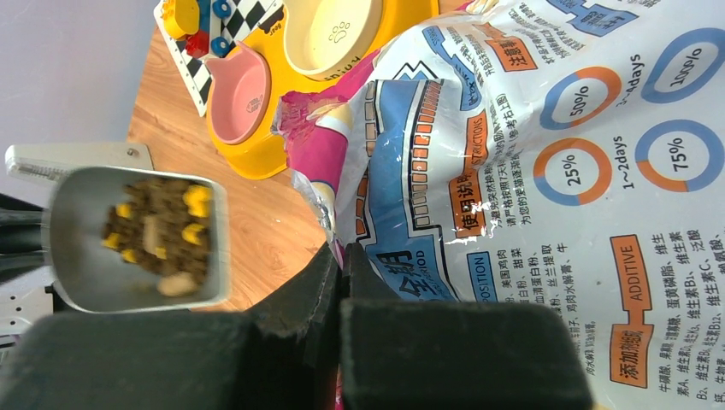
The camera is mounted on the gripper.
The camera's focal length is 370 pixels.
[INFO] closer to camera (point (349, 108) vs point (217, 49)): point (349, 108)
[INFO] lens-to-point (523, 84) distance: 0.129 m
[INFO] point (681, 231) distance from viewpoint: 0.125 m
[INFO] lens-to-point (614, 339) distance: 0.134 m
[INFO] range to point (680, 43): 0.119 m
